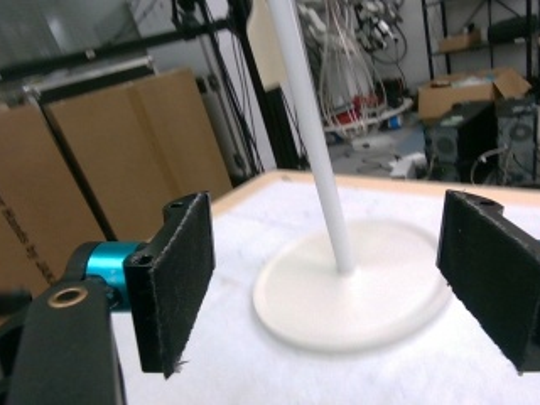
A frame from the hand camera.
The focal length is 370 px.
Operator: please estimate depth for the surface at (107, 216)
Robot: 1.9 metres
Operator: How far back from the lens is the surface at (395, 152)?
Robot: 2.4 metres
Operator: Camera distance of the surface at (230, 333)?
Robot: 0.4 metres
